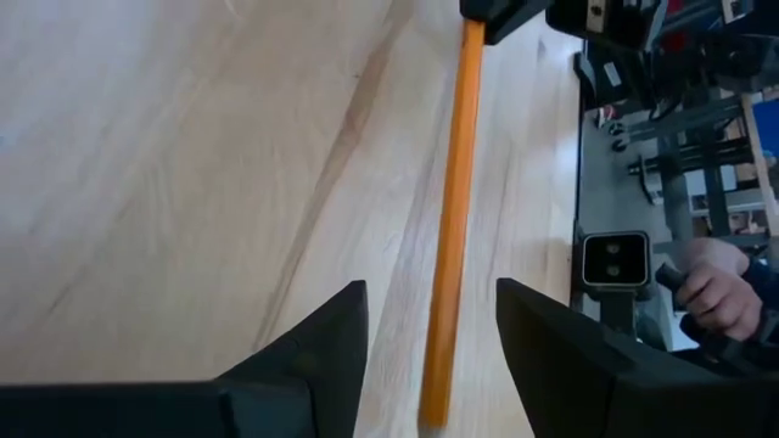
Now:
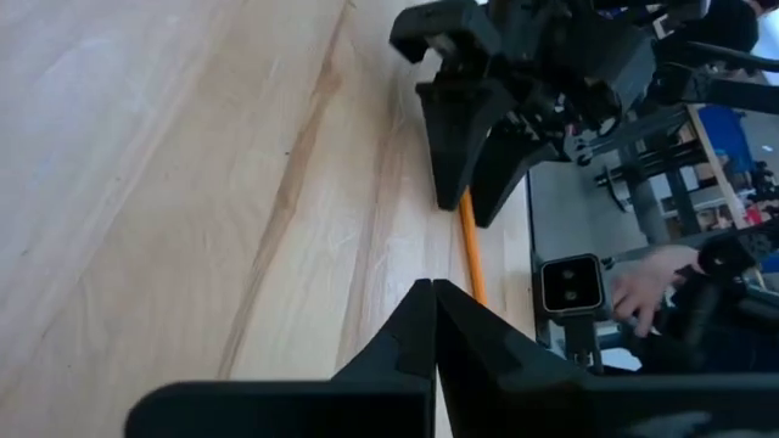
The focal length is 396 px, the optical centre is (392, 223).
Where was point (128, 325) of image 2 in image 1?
[197, 222]
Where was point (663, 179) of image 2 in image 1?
[700, 175]
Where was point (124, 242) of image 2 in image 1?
[197, 137]
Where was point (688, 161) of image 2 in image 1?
[730, 159]
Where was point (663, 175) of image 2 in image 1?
[701, 171]
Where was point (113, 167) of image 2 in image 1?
[191, 56]
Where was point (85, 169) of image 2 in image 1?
[164, 53]
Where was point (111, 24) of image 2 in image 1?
out of view
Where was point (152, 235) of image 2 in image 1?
[224, 134]
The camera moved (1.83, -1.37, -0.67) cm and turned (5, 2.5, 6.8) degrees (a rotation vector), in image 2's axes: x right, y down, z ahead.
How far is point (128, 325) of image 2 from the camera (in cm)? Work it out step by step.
Match in image 1: (197, 222)
Lens distortion: small
Without the rotation = (197, 222) rotated by (-5, -2.5, -6.8) degrees = (177, 282)
Shift in x = 177 - 128 = 49 px
Pixels from centre = 177 - 392 = -215 px
Depth = (focal length * move right - pixels from centre * move ahead) / shift = (396 * 1.83 - (-215) * (-0.67)) / 49 = (724.68 - 144.05) / 49 = 580.63 / 49 = 11.8 cm
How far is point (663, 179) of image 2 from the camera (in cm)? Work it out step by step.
Match in image 1: (700, 175)
Lens distortion: small
Without the rotation = (700, 175) rotated by (-5, -2.5, -6.8) degrees = (665, 177)
Shift in x = 665 - 663 = 2 px, too small to triangulate
Estimated depth: about 353.3 cm
